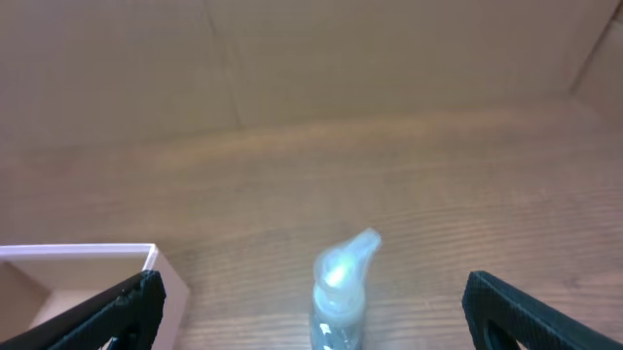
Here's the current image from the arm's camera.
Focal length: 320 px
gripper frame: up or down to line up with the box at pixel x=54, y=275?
down

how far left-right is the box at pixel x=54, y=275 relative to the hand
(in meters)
0.304 left

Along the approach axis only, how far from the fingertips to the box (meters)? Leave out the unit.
0.214

